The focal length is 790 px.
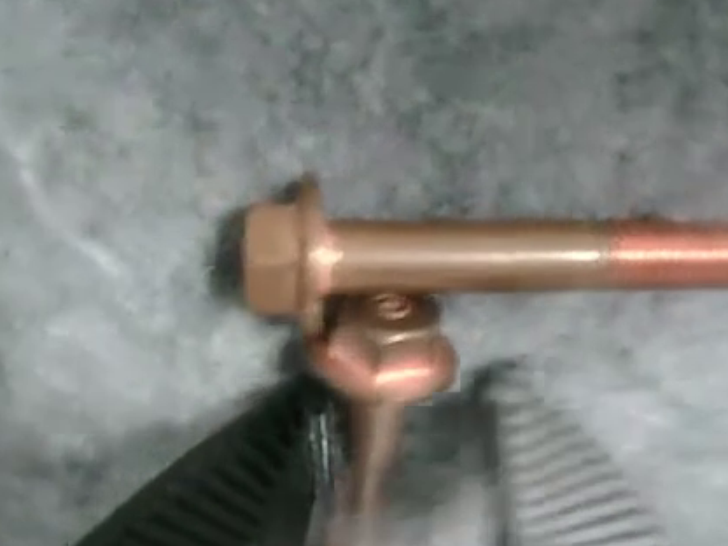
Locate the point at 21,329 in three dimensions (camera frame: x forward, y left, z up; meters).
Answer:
(0.120, 0.051, -0.009)

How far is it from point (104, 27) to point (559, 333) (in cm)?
7.6

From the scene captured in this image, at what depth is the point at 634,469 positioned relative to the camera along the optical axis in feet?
0.43

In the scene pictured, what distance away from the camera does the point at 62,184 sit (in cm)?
10.9

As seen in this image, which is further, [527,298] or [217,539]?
[527,298]

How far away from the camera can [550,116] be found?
104 mm

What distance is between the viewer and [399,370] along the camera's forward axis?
10.4 cm

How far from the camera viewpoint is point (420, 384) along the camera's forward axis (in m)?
0.11

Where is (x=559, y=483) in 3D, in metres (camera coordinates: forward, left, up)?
(0.098, -0.024, -0.026)

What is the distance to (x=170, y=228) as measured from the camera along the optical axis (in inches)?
4.38

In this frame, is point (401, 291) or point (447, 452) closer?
point (401, 291)

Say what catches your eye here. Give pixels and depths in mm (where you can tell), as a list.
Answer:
- bolt (363, 518)
- table (81, 56): 101 mm

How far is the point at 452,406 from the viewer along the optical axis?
0.12 metres

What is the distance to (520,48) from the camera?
0.10 meters

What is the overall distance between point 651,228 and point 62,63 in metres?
0.08

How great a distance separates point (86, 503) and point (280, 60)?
8.3 cm

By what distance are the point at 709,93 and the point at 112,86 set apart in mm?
77

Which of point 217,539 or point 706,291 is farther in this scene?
point 706,291
